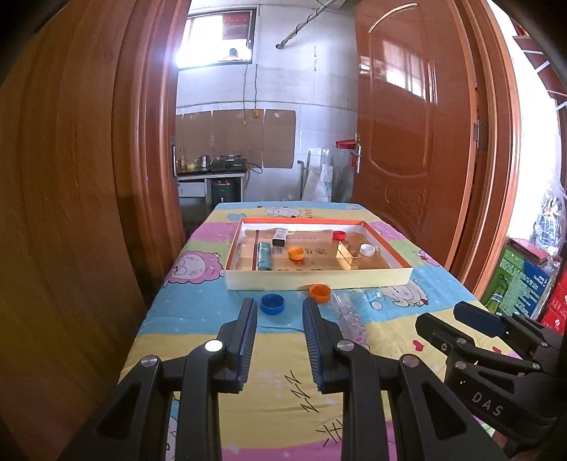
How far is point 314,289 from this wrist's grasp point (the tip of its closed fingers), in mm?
180

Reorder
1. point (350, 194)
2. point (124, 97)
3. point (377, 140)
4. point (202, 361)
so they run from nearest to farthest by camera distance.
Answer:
point (202, 361) < point (124, 97) < point (377, 140) < point (350, 194)

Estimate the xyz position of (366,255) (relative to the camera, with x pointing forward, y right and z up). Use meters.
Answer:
(0.408, 0.168, -0.015)

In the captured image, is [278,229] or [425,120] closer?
[278,229]

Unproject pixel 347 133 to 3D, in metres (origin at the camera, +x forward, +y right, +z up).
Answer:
(2.182, 0.752, 1.310)

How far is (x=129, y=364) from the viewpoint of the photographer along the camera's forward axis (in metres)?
0.165

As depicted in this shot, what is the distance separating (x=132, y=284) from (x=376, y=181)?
1.139 meters

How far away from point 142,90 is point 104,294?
11.53 inches

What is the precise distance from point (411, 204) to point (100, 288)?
3.248ft

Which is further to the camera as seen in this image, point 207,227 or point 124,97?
point 207,227

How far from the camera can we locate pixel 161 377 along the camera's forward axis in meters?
0.061

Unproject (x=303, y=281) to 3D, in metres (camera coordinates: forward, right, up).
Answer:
(0.306, 0.030, -0.047)

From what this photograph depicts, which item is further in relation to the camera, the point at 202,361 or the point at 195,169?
the point at 195,169

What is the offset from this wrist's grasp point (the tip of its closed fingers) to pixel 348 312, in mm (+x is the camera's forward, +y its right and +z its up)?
(117, 82, -43)

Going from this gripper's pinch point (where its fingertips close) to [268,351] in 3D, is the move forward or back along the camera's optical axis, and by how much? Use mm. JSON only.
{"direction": "forward", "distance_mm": 81}

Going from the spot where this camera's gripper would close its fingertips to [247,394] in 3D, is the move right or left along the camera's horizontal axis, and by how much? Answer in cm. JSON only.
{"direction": "left", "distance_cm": 3.1}

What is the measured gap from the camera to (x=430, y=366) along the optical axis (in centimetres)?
17.7

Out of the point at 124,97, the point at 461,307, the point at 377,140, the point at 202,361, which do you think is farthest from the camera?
the point at 377,140

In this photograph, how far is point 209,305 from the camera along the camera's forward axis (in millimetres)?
271

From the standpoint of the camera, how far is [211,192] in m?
1.901

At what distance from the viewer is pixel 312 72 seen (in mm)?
1826

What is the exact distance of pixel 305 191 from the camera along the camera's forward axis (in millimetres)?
1940

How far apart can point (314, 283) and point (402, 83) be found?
990mm

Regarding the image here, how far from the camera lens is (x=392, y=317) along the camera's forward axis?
0.257m

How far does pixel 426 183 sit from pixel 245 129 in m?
1.954

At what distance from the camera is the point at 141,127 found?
0.241 metres

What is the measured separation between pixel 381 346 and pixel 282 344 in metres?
0.114
